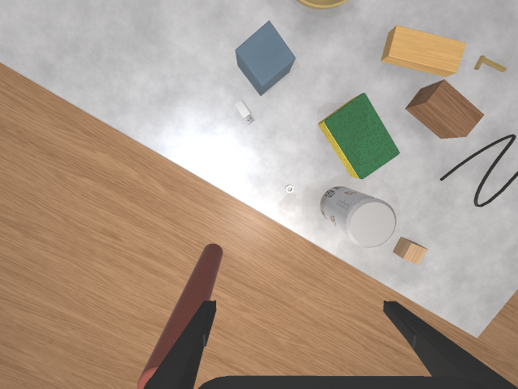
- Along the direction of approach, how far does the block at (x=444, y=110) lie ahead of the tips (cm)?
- That'd be 23.0 cm.
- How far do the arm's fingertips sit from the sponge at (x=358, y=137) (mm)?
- Approximately 295 mm.
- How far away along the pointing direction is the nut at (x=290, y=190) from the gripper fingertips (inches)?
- Looks like 10.6 in.
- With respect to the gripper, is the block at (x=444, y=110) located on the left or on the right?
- Easy: right.
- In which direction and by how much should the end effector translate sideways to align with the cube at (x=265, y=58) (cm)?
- 1.8 cm left, roughly.
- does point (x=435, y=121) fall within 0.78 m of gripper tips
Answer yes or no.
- Yes.
